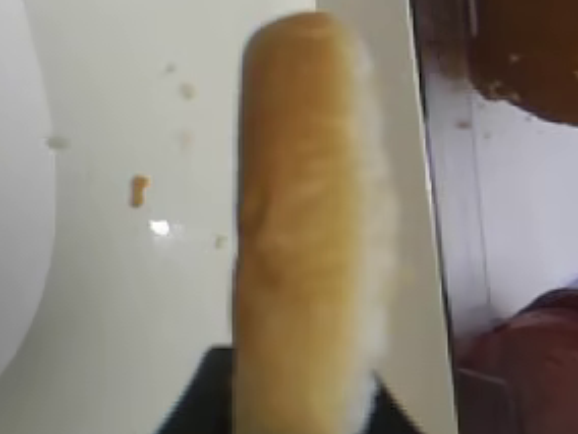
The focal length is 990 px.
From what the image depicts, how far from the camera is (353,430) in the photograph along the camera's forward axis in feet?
0.307

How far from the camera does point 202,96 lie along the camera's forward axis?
228 millimetres

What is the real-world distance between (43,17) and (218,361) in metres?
0.111

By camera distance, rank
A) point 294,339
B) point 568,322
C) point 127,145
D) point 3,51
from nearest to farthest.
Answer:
point 294,339
point 3,51
point 127,145
point 568,322

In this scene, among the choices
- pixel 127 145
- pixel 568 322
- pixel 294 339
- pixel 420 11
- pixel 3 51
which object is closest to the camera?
pixel 294 339

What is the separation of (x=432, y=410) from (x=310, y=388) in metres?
0.188

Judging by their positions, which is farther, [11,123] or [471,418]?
[471,418]

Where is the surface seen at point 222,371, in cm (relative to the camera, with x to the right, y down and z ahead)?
(-0.7, 1.7, 10.8)

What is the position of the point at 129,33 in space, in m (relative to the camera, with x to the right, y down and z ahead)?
(-0.034, -0.040, 0.213)

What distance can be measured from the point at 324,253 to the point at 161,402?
0.149m

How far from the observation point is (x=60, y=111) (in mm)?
204

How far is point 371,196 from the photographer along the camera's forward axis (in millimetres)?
95

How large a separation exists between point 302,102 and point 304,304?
0.84 inches

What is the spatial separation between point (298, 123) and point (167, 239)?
13.3 cm

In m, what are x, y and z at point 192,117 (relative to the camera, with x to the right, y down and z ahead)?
(-0.022, -0.023, 0.227)

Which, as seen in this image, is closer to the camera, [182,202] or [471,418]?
[182,202]

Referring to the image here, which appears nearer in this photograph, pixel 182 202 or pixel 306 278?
pixel 306 278

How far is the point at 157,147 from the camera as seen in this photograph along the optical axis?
0.221 m

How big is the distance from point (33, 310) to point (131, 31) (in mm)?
63

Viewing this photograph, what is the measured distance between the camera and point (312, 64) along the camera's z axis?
0.102 m

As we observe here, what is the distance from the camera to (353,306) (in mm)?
90

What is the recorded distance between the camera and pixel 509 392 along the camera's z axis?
27.1 cm

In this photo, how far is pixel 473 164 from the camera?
0.254 m
